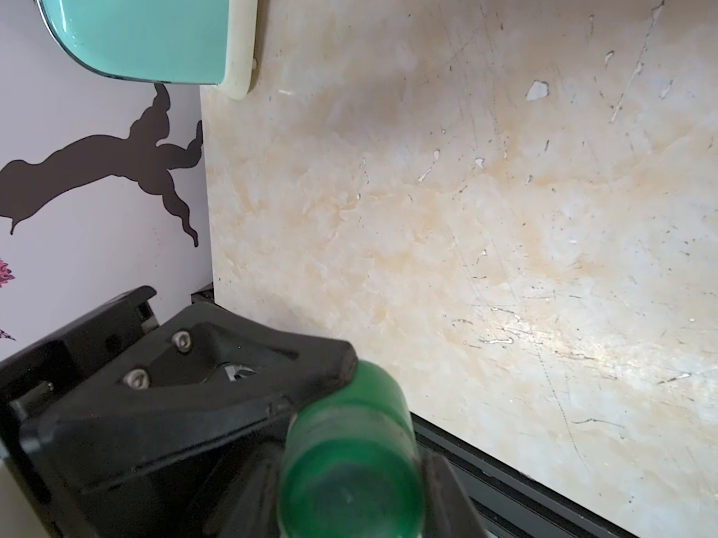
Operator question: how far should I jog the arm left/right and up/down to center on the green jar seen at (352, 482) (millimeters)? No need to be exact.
1 mm right, 9 mm up

